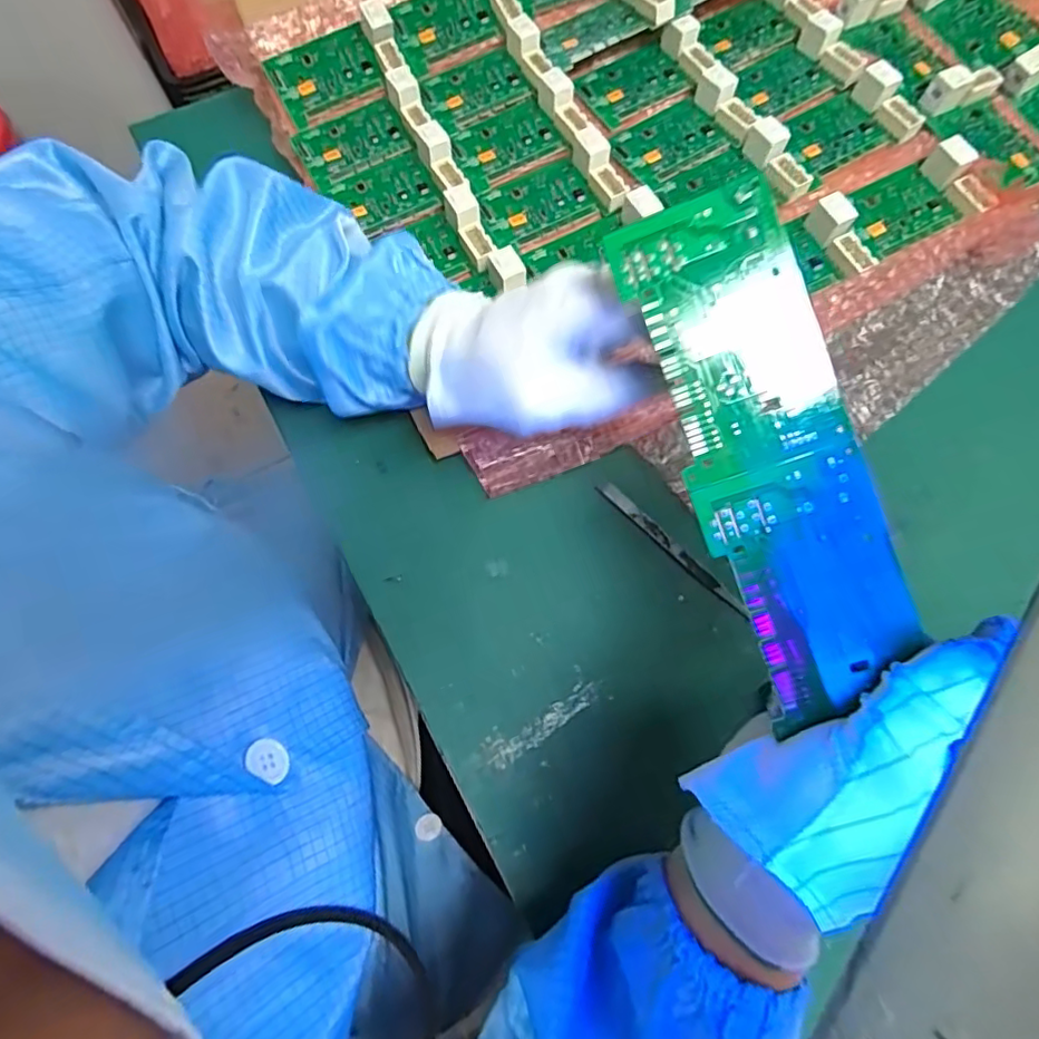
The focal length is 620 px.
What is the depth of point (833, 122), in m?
0.419
